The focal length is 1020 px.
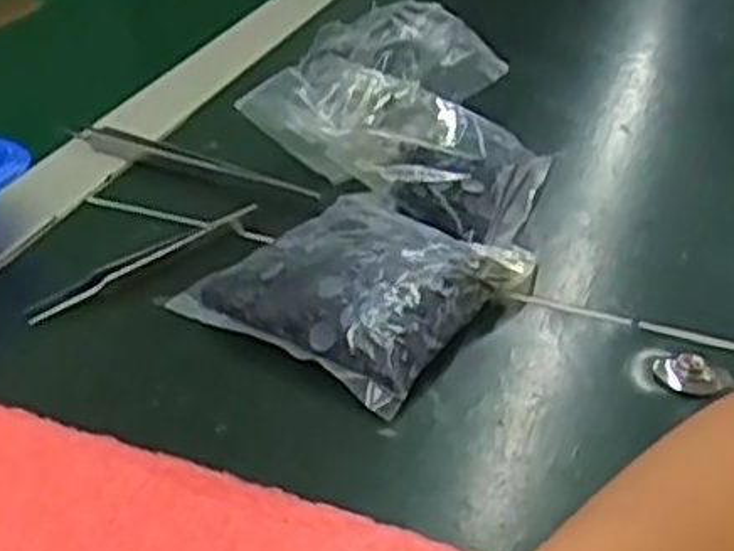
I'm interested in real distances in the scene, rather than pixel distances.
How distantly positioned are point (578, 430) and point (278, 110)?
212mm

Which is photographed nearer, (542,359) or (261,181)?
(542,359)

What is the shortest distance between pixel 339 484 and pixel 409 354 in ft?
0.186

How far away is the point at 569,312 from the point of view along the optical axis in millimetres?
417

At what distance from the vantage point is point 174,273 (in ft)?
1.388

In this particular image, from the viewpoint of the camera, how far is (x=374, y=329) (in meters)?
0.369

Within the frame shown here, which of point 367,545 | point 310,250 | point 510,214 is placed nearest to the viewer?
point 367,545

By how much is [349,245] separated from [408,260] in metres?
0.026

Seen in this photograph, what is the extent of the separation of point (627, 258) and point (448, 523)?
0.582ft

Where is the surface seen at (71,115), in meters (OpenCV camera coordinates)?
(-0.415, -0.225, 1.439)

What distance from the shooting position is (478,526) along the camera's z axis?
0.318 meters

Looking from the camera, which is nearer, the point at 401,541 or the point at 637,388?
the point at 401,541

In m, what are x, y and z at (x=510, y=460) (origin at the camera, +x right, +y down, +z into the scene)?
(0.048, 0.061, 0.339)

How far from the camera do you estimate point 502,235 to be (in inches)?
17.82

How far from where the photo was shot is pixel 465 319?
39.1 cm

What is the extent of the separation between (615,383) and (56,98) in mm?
1232

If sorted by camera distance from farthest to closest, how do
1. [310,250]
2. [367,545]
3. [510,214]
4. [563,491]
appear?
[510,214] → [310,250] → [563,491] → [367,545]

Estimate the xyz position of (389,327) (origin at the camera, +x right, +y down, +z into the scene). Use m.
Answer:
(0.008, 0.019, 0.369)

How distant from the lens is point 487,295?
40.6 cm

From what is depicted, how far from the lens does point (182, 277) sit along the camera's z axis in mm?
417

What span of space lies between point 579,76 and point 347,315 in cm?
30.1

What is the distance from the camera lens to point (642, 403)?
14.63 inches

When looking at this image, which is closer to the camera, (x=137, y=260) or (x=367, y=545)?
(x=367, y=545)
